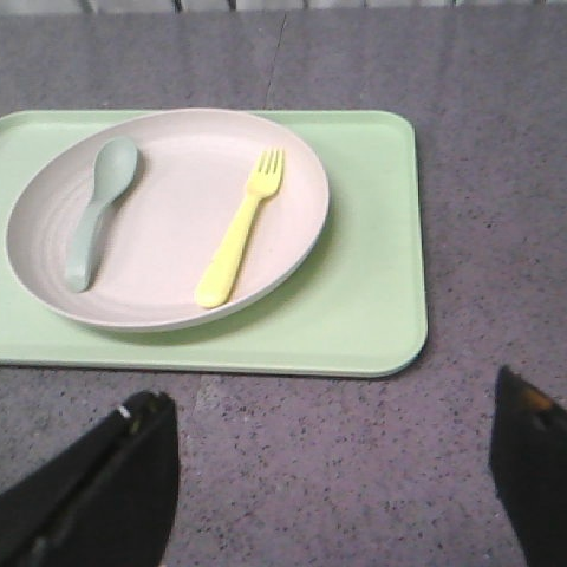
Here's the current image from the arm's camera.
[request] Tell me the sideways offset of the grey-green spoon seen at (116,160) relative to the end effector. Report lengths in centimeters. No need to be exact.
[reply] 17 left
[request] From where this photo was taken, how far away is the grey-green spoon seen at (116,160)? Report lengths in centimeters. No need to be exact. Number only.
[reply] 48
